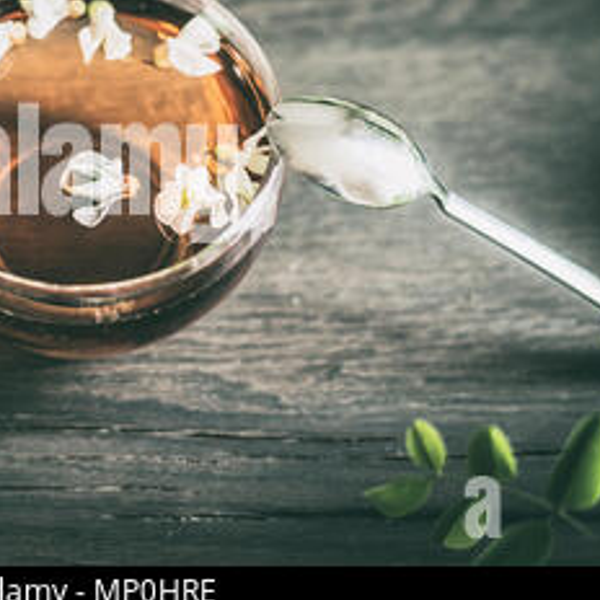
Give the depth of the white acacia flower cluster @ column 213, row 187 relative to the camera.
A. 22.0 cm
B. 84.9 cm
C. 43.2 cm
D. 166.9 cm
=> C
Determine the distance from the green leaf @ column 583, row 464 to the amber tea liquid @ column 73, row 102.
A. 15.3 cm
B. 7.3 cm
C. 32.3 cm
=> A
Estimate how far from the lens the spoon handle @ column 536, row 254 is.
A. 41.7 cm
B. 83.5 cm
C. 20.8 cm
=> A
